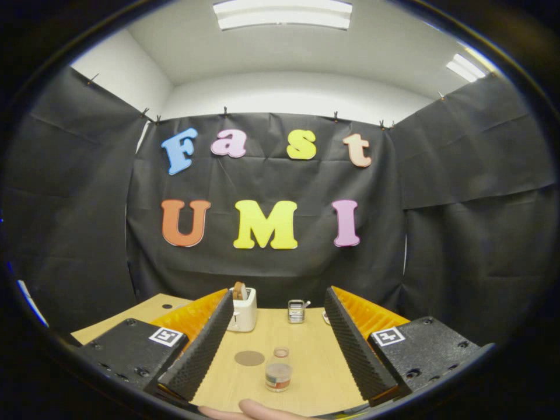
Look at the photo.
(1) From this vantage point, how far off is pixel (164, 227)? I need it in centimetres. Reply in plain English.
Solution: Looks like 102.7 centimetres.
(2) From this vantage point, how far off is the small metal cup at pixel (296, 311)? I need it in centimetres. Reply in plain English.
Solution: Looks like 70.8 centimetres.
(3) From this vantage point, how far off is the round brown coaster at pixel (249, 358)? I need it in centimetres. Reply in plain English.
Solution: Looks like 43.3 centimetres.
